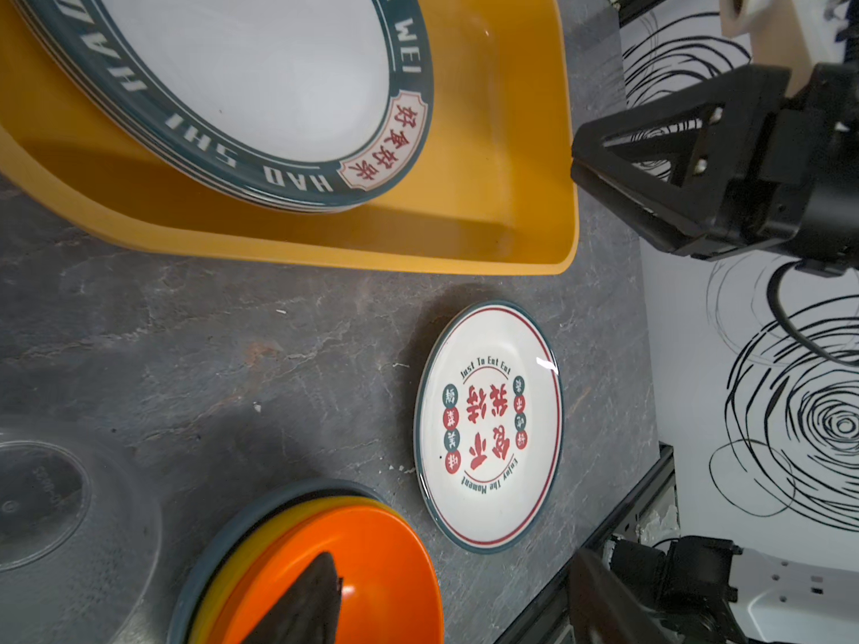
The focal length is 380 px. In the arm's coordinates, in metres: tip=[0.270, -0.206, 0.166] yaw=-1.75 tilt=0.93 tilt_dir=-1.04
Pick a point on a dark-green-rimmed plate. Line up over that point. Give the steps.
Dark-green-rimmed plate: pixel (279, 98)
Spot straight below the gripper: (238, 471)
Gap right in the image ≈ 0.002 m
Gap up in the image ≈ 0.183 m
Image right, in the arm's axes = (cos(yaw), sin(yaw)) = (cos(-1.75), sin(-1.75)) = (-0.178, -0.984)
Image up, in the arm's axes = (-sin(yaw), cos(yaw)) = (0.984, -0.178)
Move = gap right · image right + gap up · image up = 0.002 · (-0.178, -0.984) + 0.183 · (0.984, -0.178) = (0.180, -0.035) m
Target = tip + move = (0.270, -0.206) + (0.180, -0.035) = (0.450, -0.241) m
Length of the move = √(0.180² + (-0.035)²) = 0.183 m
Lined up before the move (within 0.02 m)? 0.183 ≥ 0.02, so no
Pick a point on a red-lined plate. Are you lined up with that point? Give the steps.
Red-lined plate: pixel (489, 406)
Spot straight below the gripper: (238, 471)
Gap right in the image ≈ 0.205 m
Gap up in the image ≈ 0.024 m
Image right, in the arm's axes = (cos(yaw), sin(yaw)) = (cos(-1.75), sin(-1.75)) = (-0.178, -0.984)
Image up, in the arm's axes = (-sin(yaw), cos(yaw)) = (0.984, -0.178)
Move = gap right · image right + gap up · image up = 0.205 · (-0.178, -0.984) + 0.024 · (0.984, -0.178) = (-0.013, -0.206) m
Target = tip + move = (0.270, -0.206) + (-0.013, -0.206) = (0.257, -0.412) m
Length of the move = √((-0.013)² + (-0.206)²) = 0.206 m
Lined up (within 0.02 m)? 0.206 ≥ 0.02, so no
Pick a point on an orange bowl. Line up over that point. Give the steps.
Orange bowl: pixel (390, 637)
Spot straight below the gripper: (238, 471)
Gap right in the image ≈ 0.063 m
Gap up in the image ≈ -0.084 m
Image right, in the arm's axes = (cos(yaw), sin(yaw)) = (cos(-1.75), sin(-1.75)) = (-0.178, -0.984)
Image up, in the arm's axes = (-sin(yaw), cos(yaw)) = (0.984, -0.178)
Move = gap right · image right + gap up · image up = 0.063 · (-0.178, -0.984) + (-0.084) · (0.984, -0.178) = (-0.094, -0.047) m
Target = tip + move = (0.270, -0.206) + (-0.094, -0.047) = (0.176, -0.253) m
Length of the move = √((-0.094)² + (-0.047)²) = 0.105 m
Lined up before the move (within 0.02 m)? 0.105 ≥ 0.02, so no
